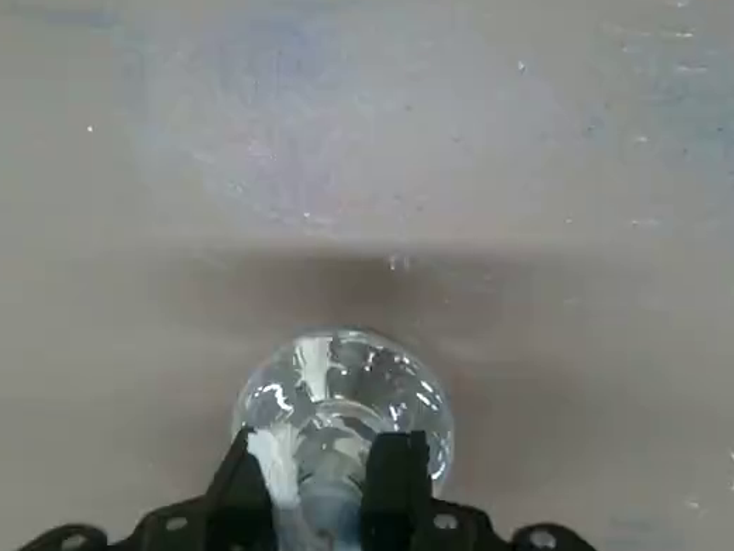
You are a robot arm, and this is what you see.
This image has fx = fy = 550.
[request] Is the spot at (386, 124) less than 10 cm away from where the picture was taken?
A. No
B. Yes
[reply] A. No
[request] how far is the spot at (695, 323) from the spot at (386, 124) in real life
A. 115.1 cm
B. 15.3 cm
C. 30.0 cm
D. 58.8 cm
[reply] B. 15.3 cm
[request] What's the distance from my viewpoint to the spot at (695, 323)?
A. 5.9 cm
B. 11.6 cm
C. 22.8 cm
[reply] C. 22.8 cm
